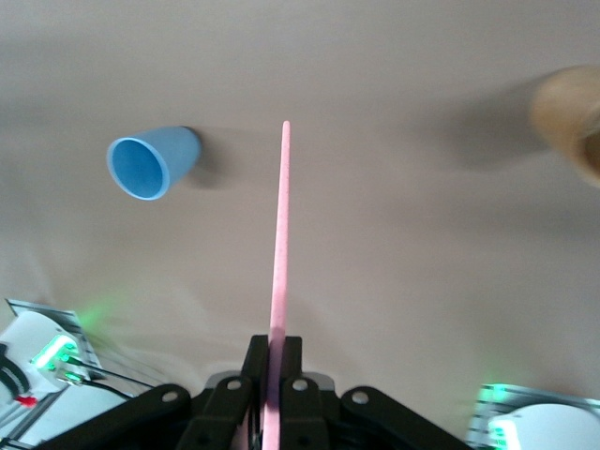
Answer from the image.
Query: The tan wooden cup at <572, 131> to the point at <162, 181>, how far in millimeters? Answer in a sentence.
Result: The distance separating the tan wooden cup at <572, 131> and the point at <162, 181> is roughly 455 millimetres.
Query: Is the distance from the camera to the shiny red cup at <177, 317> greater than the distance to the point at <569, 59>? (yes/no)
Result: I can't see the shiny red cup here.
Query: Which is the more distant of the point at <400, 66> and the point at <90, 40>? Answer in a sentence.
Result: Comparing the point at <400, 66> with the point at <90, 40>, the object at greater depth is the point at <90, 40>.
